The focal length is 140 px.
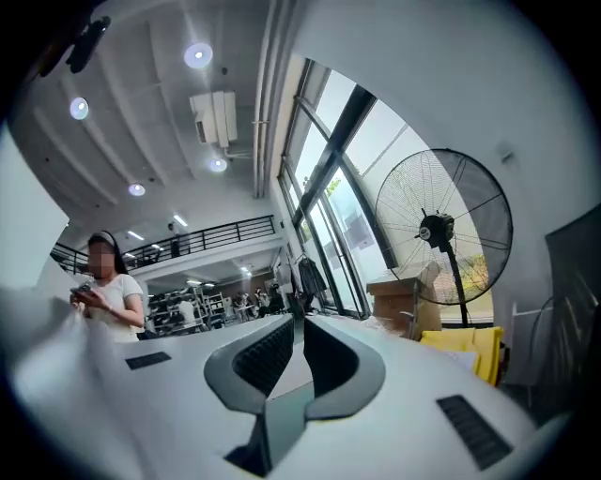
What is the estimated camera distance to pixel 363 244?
75.62 inches

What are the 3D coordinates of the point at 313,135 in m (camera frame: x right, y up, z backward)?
(0.230, 2.095, -2.308)

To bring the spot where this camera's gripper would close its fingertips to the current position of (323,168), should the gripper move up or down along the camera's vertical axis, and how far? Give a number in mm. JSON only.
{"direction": "up", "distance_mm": 1343}

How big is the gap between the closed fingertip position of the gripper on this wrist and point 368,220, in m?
1.85

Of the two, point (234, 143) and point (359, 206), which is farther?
point (234, 143)

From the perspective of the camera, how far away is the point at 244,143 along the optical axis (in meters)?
3.83

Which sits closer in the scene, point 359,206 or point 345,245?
point 359,206

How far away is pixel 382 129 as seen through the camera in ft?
3.81

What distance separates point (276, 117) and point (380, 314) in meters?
4.17

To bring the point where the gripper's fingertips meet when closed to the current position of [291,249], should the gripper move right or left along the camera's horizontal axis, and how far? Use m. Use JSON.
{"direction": "left", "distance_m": 0.268}

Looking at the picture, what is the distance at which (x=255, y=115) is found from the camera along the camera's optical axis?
102.24 inches

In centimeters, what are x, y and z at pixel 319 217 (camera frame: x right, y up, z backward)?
(38.2, 58.2, -286.5)

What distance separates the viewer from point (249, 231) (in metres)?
4.84

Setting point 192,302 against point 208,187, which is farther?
point 208,187

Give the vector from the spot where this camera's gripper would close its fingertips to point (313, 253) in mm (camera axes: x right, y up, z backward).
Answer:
(316, -158, -3513)

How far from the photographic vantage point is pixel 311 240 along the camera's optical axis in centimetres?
357.6

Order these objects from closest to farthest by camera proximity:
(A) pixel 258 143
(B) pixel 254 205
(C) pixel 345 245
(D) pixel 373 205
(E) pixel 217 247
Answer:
(D) pixel 373 205
(C) pixel 345 245
(A) pixel 258 143
(E) pixel 217 247
(B) pixel 254 205

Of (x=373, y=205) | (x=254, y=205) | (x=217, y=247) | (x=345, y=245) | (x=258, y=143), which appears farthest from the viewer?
(x=254, y=205)

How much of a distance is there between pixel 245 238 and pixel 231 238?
0.48 m

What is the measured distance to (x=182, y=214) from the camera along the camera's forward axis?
4207mm

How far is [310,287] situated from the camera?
2.75 meters

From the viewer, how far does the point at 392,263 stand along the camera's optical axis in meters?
1.48

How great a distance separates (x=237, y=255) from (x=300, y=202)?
268.4cm

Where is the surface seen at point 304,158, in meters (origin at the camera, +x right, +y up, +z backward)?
(0.081, 1.920, -2.868)

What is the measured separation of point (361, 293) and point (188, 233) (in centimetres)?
527.6

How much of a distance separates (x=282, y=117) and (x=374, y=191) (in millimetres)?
2957

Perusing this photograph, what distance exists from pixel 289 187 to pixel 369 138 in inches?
121.34
